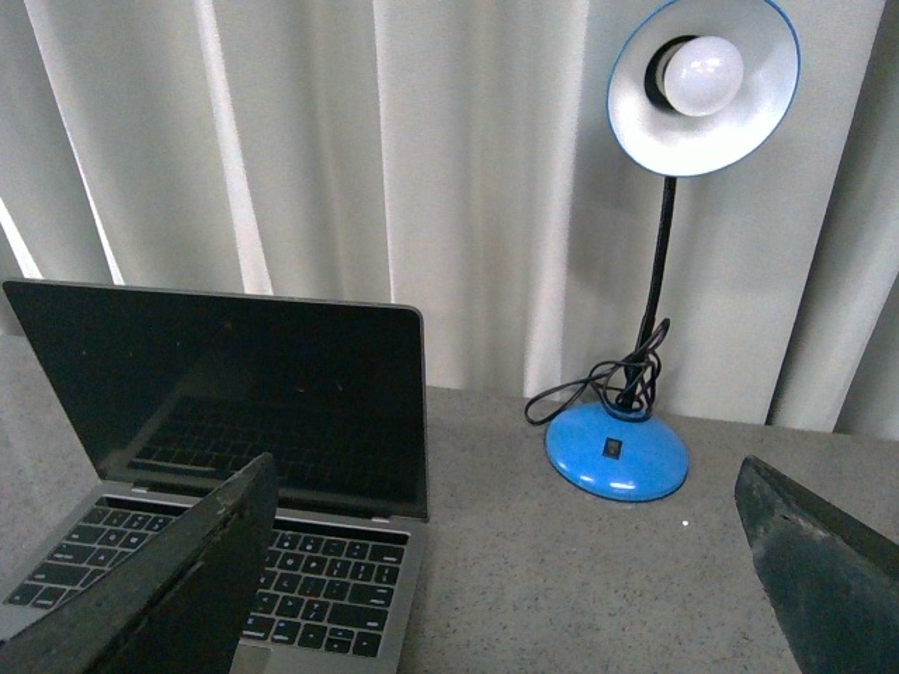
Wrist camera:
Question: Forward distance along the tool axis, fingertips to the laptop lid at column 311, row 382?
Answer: Approx. 10.1 inches.

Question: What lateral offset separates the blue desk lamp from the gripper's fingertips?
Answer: Right 6.2 inches.

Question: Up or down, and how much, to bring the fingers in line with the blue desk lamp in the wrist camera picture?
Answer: Up 1.5 inches.

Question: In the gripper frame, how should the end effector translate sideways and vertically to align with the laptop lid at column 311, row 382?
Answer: Left 4.3 inches, down 6.1 inches.

